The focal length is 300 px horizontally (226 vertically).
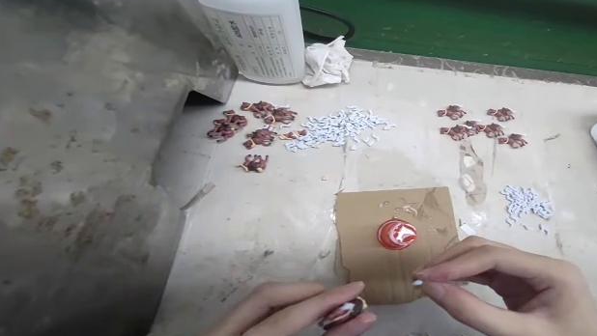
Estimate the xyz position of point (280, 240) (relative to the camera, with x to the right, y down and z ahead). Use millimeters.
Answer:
(-14, 92, 315)

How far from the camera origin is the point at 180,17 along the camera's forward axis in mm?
254

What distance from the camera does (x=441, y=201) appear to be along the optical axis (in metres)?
0.306

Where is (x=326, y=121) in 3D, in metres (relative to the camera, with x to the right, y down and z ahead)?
(0.032, -0.070, 0.350)

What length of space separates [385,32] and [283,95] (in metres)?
0.202

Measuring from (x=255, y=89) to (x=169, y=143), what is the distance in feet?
0.383

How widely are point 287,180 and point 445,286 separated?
0.212 m

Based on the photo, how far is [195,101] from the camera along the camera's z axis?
0.377 metres

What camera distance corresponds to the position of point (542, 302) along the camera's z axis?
5.42 inches

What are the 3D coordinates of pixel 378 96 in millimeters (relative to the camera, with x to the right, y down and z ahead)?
(98, -119, 362)

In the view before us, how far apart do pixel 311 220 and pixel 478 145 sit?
0.757ft

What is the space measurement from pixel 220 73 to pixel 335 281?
0.957 ft

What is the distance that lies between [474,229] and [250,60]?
33.2 centimetres

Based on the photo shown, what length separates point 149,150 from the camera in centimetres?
24.6

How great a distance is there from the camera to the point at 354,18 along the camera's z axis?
419 mm

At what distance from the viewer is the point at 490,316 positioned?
14.1cm

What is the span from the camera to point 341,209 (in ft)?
1.041

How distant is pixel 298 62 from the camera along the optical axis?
0.336m
